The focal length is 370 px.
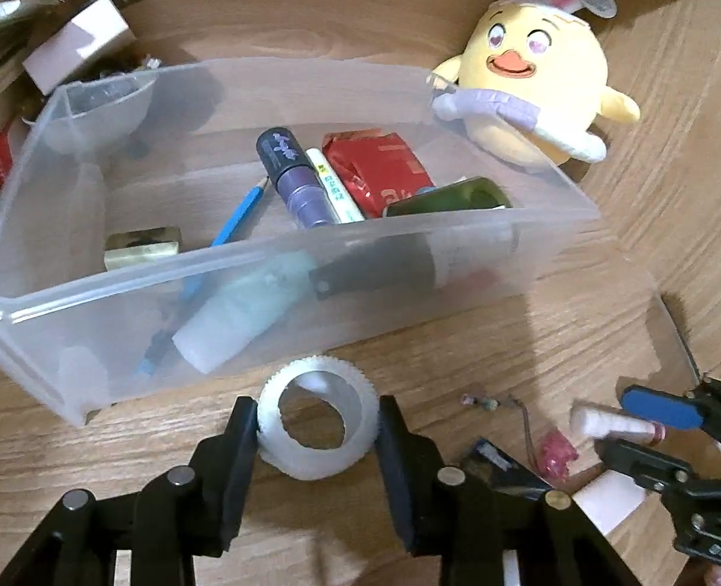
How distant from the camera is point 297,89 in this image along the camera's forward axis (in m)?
0.204

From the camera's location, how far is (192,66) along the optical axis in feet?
0.525

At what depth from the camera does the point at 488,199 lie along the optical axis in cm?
15.1

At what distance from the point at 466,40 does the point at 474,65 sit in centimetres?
7.9

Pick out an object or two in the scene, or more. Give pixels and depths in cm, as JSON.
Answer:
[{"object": "yellow chick plush toy", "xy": [534, 95], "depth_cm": 25.2}]

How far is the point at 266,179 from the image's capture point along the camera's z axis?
208 millimetres

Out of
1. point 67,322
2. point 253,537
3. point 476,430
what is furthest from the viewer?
point 476,430

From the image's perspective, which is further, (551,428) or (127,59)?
(127,59)

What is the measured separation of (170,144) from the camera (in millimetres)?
192

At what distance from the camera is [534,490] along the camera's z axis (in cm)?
12.2

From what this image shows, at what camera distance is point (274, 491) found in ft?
0.380

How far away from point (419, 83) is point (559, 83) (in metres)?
0.130

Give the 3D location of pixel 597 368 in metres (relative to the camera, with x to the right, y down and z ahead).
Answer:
(0.156, 0.045, 0.197)

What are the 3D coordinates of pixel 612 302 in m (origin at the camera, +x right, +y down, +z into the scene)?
(0.207, 0.004, 0.246)

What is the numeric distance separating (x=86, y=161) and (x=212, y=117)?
83 millimetres

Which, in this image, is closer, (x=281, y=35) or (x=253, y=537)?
(x=253, y=537)

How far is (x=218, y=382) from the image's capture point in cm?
13.6

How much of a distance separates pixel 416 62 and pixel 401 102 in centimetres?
14.4
